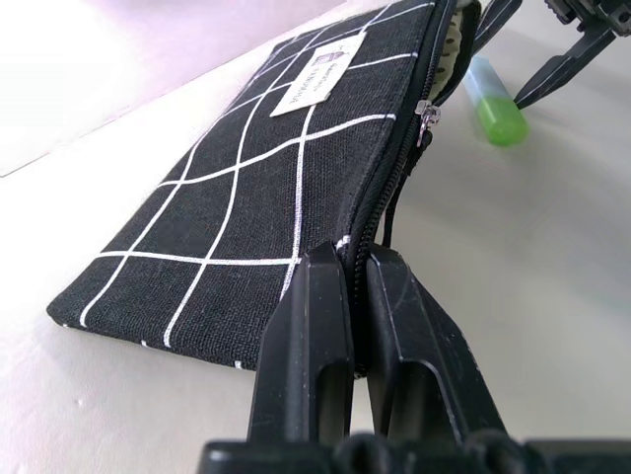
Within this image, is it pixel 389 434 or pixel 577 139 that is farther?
pixel 577 139

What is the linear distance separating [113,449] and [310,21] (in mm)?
323

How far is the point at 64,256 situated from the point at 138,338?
0.060 meters

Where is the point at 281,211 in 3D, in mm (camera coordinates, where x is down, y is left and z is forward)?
(-9, 11, 125)

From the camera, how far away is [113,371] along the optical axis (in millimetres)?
134

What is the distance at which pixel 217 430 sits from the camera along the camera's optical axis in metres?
0.126

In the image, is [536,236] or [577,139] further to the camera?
[577,139]

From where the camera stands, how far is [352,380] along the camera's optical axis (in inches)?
2.49

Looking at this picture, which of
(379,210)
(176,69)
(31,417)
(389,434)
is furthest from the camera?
(176,69)

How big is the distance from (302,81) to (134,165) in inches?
3.73

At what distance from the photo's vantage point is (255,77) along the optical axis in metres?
0.220

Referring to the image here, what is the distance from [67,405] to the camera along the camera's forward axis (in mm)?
127

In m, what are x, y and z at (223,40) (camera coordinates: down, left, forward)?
(-0.143, 0.067, 0.278)

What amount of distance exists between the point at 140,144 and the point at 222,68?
0.290 ft

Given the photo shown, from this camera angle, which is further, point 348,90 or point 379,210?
point 348,90

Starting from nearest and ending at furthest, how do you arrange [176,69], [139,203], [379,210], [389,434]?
[389,434], [379,210], [139,203], [176,69]

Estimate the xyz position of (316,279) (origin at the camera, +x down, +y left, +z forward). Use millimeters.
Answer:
(8, 0, 73)

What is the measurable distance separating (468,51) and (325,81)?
2.32 inches

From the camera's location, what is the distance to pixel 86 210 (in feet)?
0.572

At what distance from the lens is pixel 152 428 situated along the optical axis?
0.406 feet

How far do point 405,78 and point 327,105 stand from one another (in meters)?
0.031

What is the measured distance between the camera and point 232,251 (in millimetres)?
128

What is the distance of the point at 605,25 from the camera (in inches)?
8.95
